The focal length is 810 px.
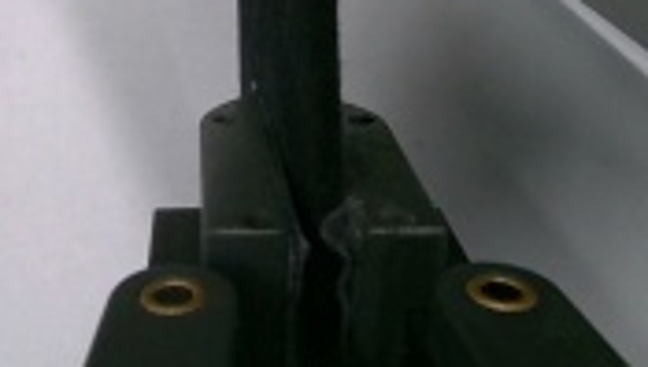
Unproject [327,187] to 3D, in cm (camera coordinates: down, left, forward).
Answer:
(0.0, 0.0, 8.4)

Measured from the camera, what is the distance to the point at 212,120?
0.098 meters

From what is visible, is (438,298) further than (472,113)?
No

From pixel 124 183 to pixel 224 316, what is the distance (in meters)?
0.106

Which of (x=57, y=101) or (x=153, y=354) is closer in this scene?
(x=153, y=354)

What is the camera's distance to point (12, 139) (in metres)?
0.175

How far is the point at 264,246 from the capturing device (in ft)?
0.249

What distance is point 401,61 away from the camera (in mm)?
165

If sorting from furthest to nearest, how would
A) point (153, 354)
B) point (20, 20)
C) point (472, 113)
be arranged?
point (20, 20) > point (472, 113) > point (153, 354)

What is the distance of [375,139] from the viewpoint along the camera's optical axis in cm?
9.3

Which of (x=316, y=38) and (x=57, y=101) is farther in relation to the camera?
(x=57, y=101)

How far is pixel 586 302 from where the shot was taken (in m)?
0.145

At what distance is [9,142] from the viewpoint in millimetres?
175

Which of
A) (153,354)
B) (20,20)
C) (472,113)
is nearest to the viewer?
(153,354)

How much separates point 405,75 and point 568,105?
31mm

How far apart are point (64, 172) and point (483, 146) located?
87mm

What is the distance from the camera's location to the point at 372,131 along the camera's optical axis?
0.095 metres

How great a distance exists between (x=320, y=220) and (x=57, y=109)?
0.112 m

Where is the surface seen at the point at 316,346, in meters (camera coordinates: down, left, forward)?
(0.017, 0.001, 0.085)

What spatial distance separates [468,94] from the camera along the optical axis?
6.31 inches

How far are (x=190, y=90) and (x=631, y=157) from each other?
8.7 centimetres

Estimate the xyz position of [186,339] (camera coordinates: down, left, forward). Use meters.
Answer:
(0.012, 0.011, 0.064)
